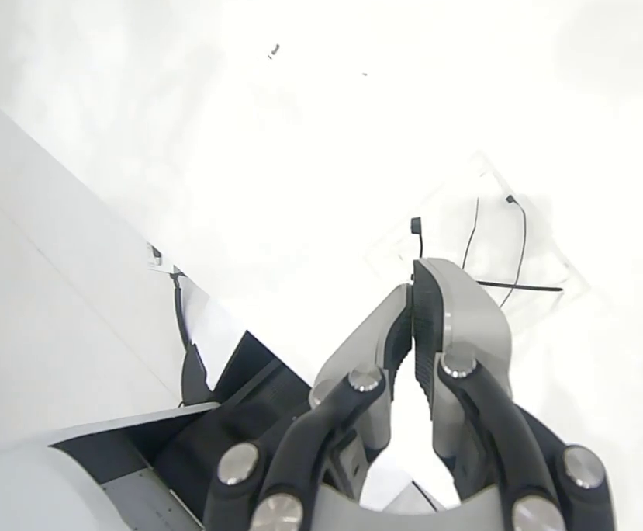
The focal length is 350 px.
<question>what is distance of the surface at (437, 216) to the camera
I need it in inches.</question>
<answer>8.8 in</answer>
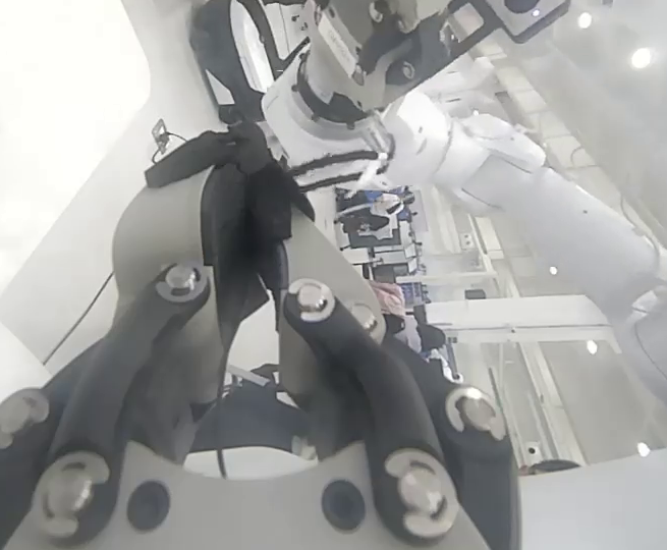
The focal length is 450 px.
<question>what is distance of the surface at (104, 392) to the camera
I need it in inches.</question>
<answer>2.8 in</answer>
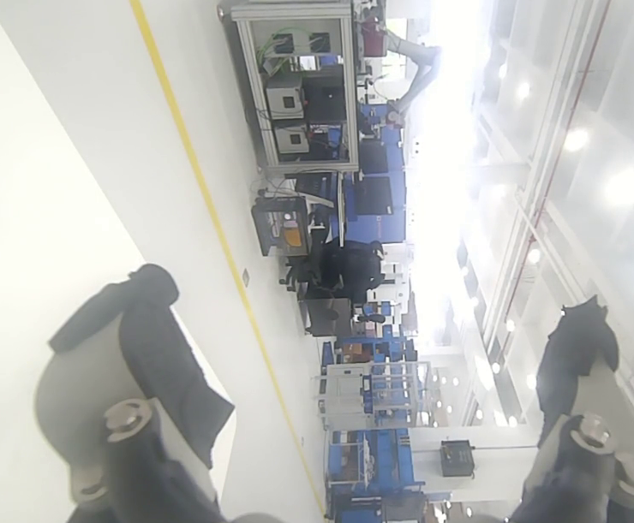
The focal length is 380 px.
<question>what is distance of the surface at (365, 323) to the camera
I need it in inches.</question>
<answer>231.7 in</answer>
